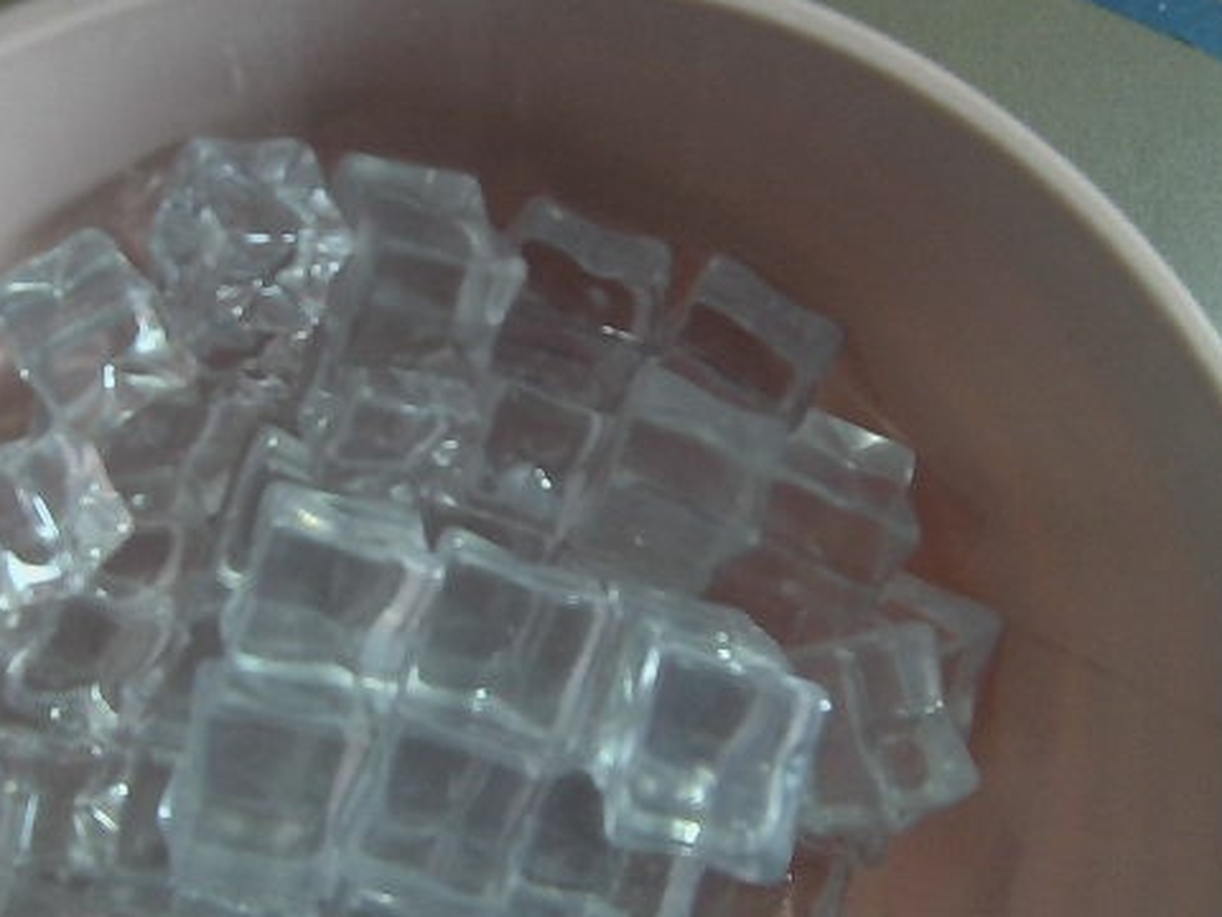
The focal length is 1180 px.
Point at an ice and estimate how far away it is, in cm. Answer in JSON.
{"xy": [77, 319], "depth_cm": 15.0}
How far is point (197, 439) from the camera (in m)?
0.157
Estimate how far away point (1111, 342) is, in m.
0.132
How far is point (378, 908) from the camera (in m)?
0.156
